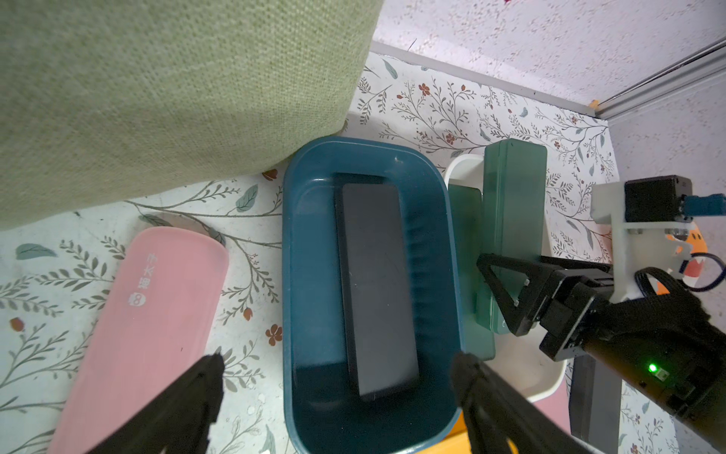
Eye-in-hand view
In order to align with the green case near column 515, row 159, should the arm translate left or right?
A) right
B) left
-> A)
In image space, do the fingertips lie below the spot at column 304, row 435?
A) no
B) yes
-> A)
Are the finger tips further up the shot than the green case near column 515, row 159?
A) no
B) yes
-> A)
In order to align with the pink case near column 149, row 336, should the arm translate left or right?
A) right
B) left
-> B)
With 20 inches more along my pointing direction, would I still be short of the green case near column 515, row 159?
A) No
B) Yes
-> A)
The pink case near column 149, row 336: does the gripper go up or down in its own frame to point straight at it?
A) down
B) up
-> A)
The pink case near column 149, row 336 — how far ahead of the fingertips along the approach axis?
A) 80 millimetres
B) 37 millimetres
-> A)
